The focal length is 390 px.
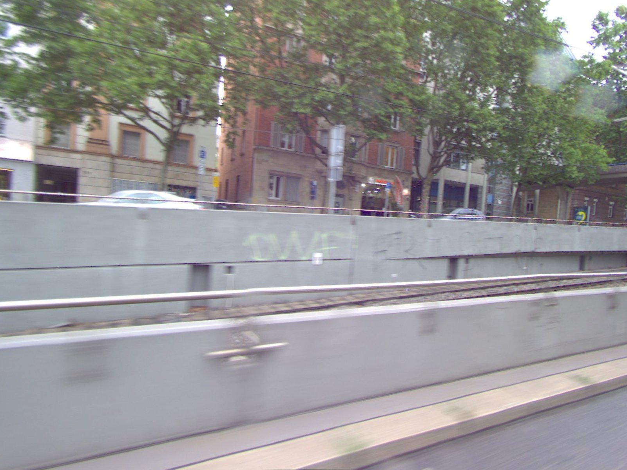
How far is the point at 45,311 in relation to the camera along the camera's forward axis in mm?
9072

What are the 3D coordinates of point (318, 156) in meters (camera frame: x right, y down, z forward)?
(0.33, -5.27, 27.21)

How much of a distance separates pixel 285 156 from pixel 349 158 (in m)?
5.77

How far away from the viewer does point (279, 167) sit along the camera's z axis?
30.7m

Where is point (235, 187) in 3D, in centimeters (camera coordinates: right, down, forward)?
(-713, -416, 3518)

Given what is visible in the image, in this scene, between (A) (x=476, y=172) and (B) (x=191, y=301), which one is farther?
(A) (x=476, y=172)

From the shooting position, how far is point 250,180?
30161 millimetres

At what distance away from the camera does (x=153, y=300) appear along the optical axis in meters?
10.2

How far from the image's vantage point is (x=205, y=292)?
36.5 feet

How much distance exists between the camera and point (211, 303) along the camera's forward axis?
1098cm

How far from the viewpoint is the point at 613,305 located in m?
5.03

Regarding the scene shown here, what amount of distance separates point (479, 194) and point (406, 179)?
31.7 feet

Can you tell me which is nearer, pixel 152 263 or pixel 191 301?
pixel 152 263

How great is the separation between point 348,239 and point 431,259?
13.2 ft

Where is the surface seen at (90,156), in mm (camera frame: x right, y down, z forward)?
(-14412, -4846, 24904)

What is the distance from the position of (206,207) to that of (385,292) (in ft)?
21.9

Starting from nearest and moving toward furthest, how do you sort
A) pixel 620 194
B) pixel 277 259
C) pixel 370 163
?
pixel 277 259 < pixel 370 163 < pixel 620 194

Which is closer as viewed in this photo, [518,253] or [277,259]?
[277,259]

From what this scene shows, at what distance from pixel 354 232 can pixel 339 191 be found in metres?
20.5

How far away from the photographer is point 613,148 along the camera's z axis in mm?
41330

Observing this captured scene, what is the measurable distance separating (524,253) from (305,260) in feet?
38.8

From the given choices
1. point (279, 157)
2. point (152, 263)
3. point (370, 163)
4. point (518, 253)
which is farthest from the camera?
point (370, 163)

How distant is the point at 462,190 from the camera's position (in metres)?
39.4
